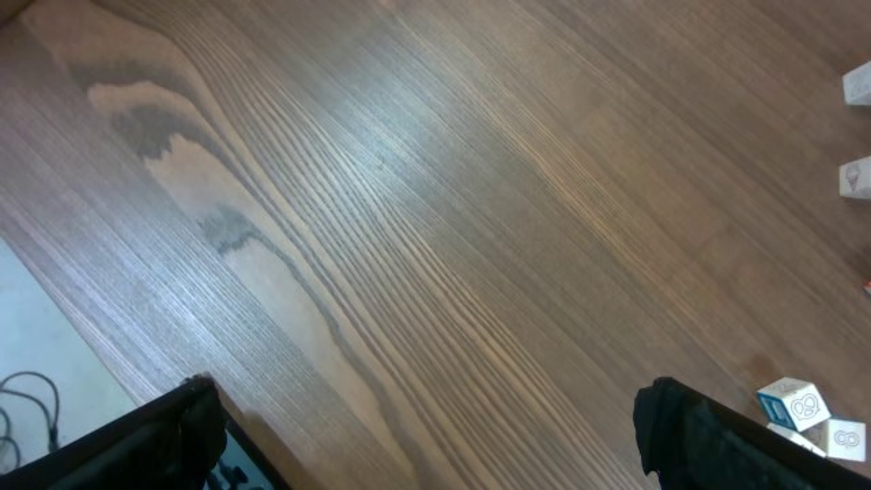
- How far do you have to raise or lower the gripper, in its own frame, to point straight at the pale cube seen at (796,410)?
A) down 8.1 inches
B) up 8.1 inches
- A
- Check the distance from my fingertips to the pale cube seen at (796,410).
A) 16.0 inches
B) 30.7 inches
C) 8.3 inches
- A
